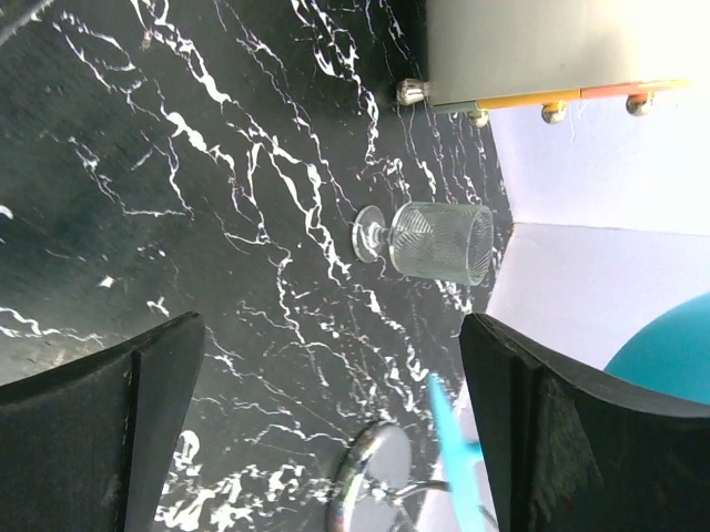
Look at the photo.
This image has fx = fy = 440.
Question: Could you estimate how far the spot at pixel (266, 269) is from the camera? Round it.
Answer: 32 centimeters

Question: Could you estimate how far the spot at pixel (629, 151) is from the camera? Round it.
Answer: 66 centimeters

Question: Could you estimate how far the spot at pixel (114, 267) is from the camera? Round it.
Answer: 23 centimeters

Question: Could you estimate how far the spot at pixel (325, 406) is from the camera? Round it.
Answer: 41 centimeters

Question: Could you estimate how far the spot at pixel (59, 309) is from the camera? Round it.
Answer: 21 centimeters

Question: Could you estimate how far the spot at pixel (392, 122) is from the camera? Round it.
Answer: 44 centimeters

